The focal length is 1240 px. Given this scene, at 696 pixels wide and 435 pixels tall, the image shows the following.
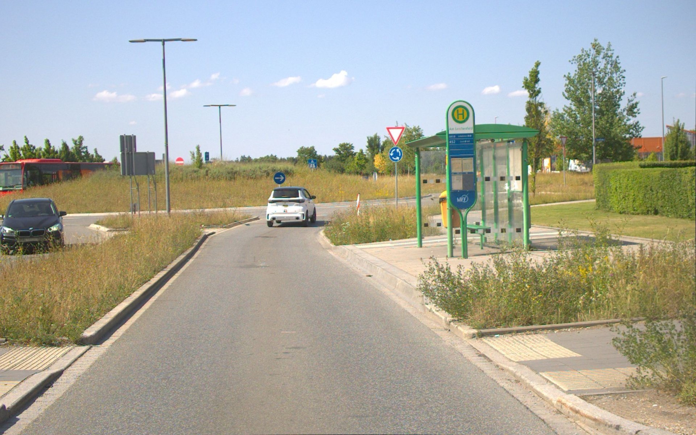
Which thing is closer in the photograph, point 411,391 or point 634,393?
point 634,393

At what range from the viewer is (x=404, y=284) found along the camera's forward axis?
20046 millimetres

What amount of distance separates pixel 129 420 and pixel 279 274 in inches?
608

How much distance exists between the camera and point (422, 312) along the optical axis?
16075 mm

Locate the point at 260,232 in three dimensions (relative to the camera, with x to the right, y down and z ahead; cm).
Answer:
(-293, 65, 4265)

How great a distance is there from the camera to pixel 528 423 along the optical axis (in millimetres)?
8242

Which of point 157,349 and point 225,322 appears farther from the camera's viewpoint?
point 225,322

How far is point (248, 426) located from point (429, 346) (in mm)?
4321

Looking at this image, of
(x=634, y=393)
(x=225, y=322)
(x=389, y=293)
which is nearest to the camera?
(x=634, y=393)

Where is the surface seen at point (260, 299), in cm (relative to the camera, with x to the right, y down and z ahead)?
(-124, 125, 1822)

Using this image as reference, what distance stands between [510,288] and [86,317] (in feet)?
15.2

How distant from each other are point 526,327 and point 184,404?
486cm

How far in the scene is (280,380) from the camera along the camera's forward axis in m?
10.3

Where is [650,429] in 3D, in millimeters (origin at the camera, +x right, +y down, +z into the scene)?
(1889, 1331, 7709)

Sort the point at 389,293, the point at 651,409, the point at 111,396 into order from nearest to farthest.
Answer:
the point at 651,409
the point at 111,396
the point at 389,293

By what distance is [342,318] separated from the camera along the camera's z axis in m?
15.3

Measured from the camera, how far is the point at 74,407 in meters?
8.94

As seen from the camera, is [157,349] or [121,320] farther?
[121,320]

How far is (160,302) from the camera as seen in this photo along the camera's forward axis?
57.9 ft

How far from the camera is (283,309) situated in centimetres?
1643

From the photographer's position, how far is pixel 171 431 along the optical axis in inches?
319

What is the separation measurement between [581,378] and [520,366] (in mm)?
1110

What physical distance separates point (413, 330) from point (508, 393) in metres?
4.48
